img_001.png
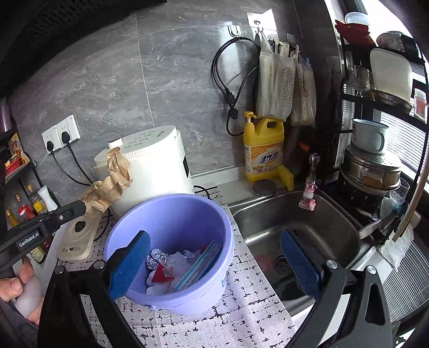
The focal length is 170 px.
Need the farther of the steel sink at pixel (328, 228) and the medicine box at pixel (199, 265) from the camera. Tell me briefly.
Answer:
Farther: the steel sink
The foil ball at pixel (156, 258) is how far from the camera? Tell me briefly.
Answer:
It's 279 millimeters away.
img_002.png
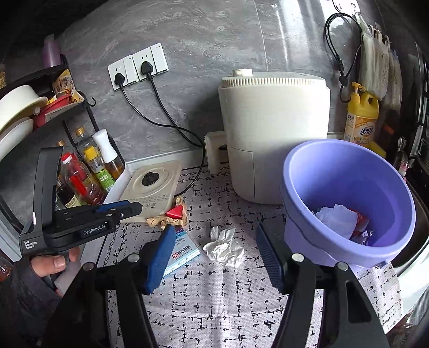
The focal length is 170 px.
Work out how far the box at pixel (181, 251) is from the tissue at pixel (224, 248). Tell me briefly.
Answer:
About 77 millimeters, straight-line.
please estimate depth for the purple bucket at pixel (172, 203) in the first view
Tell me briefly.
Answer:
291 millimeters.
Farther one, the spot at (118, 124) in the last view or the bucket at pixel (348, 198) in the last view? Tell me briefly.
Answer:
The spot at (118, 124) in the last view, by depth.
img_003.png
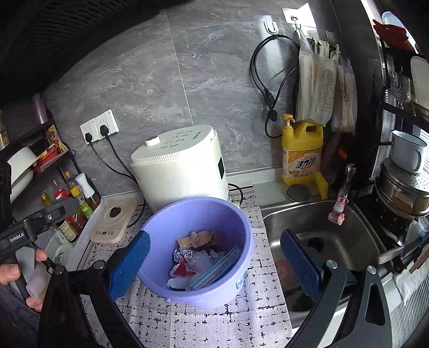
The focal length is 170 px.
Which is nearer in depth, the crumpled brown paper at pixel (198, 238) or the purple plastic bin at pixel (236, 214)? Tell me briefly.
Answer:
It's the purple plastic bin.
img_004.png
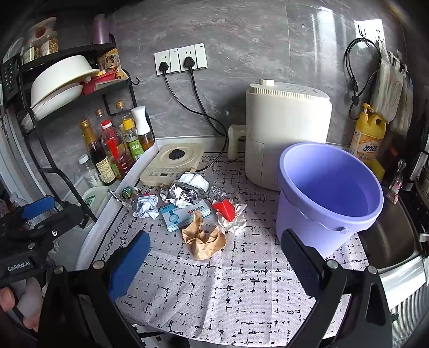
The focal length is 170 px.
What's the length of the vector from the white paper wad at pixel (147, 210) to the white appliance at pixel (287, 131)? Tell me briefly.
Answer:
They're about 353 millimeters apart.
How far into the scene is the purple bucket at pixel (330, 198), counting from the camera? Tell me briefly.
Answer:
I'd estimate 297 millimeters.
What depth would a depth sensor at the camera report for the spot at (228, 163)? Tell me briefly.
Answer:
Depth: 537 millimeters.
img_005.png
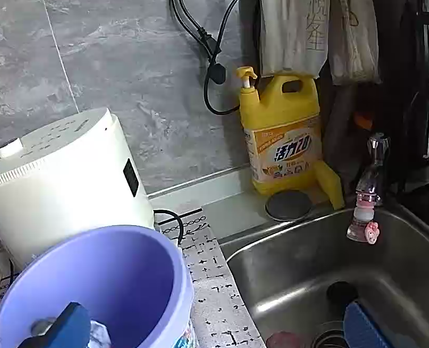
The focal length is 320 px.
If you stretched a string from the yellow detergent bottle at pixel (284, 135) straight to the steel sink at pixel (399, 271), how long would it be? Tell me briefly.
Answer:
It comes to 319 millimeters.
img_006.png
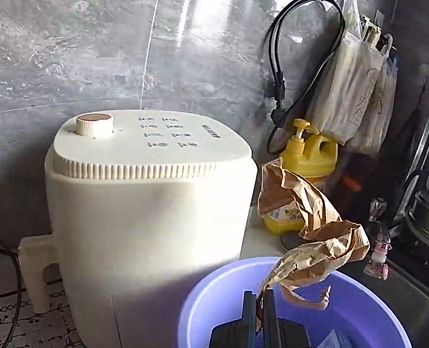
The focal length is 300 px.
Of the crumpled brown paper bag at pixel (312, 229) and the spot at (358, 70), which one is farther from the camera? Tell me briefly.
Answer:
The spot at (358, 70) is further away.
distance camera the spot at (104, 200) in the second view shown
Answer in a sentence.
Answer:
The camera is 404 millimeters from the spot at (104, 200) in the second view shown.
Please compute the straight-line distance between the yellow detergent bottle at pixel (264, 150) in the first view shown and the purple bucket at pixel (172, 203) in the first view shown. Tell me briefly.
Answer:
348 millimeters or so.
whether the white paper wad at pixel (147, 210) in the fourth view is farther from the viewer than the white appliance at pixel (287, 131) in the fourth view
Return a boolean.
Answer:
true
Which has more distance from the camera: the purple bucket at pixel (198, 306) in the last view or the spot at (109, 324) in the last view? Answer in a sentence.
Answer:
My answer is the spot at (109, 324) in the last view.
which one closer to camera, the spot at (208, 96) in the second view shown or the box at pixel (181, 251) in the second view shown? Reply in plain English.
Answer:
Closer: the box at pixel (181, 251) in the second view shown
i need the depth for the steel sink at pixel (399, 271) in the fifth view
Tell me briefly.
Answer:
485 millimeters or so.
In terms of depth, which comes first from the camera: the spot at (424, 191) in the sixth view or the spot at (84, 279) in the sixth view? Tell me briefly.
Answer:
The spot at (84, 279) in the sixth view is closest.
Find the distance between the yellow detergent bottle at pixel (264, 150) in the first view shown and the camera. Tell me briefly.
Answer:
Roughly 503 millimeters from the viewpoint.
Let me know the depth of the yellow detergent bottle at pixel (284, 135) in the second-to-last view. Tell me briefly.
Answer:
544 millimeters, roughly.
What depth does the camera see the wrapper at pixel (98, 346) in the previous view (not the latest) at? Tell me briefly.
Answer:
284 millimeters or so.
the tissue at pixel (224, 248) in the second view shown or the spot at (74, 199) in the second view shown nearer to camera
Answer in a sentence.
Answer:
The tissue at pixel (224, 248) in the second view shown is the nearer one.
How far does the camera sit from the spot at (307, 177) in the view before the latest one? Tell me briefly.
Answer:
Around 586 millimeters.
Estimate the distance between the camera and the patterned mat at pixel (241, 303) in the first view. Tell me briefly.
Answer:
It's 245 millimeters away.
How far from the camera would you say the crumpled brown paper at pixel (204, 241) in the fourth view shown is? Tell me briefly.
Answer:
Depth: 304 millimeters.
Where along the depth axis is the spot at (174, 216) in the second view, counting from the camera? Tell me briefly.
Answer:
About 328 millimeters from the camera.
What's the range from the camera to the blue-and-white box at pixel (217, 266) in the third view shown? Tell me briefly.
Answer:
Roughly 231 millimeters from the viewpoint.
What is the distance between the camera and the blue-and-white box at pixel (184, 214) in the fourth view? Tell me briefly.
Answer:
Close to 356 millimeters.
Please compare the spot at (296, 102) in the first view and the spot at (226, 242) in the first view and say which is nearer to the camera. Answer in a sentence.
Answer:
That would be the spot at (226, 242) in the first view.
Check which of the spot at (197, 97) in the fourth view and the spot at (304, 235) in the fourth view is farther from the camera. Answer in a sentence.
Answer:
That would be the spot at (197, 97) in the fourth view.
